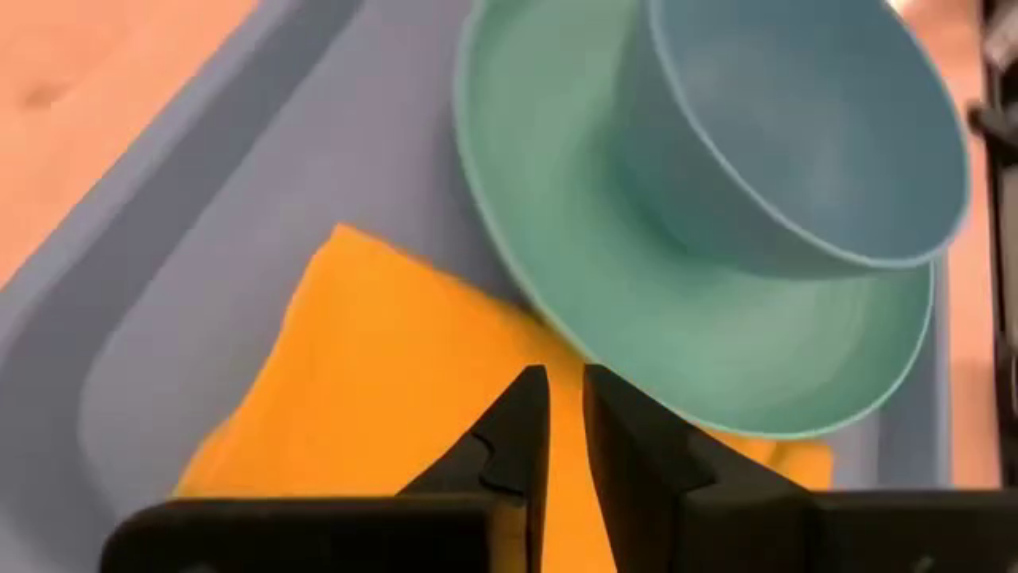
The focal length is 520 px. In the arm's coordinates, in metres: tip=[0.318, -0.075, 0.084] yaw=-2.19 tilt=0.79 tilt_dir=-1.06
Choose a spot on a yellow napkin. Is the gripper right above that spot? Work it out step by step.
Yellow napkin: at (401, 350)
Spot straight below the gripper: (447, 422)
Error right in the image: about -0.019 m
Error up in the image: about 0.025 m
Image right, in the arm's axes = (cos(yaw), sin(yaw)) = (cos(-2.19), sin(-2.19)) = (-0.580, -0.814)
Image up, in the arm's axes = (-sin(yaw), cos(yaw)) = (0.814, -0.580)
Move = error right * image right + error up * image up = -0.019 * (-0.580, -0.814) + 0.025 * (0.814, -0.580) = (0.031, 0.001) m
New position = tip + move = (0.318, -0.075) + (0.031, 0.001) = (0.349, -0.074) m
Distance to move = sqrt(0.031^2 + 0.001^2) = 0.031 m
Lined up (within 0.02 m)? 0.031 >= 0.02, so no
